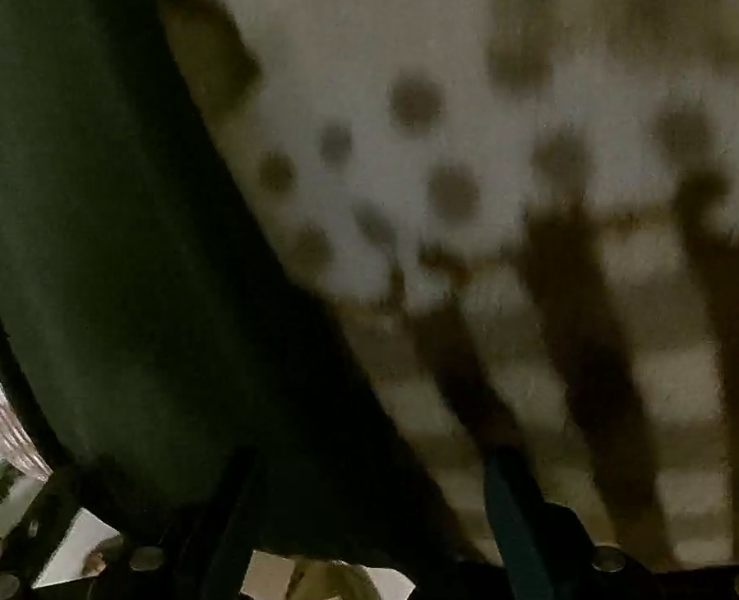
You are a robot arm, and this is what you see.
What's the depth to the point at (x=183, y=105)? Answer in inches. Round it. 5
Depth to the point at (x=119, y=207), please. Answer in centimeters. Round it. 14
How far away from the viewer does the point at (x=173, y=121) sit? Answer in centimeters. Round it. 13
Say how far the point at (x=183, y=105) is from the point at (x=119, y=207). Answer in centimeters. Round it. 4
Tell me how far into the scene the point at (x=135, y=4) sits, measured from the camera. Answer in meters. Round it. 0.12
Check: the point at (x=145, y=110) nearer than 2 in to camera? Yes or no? No
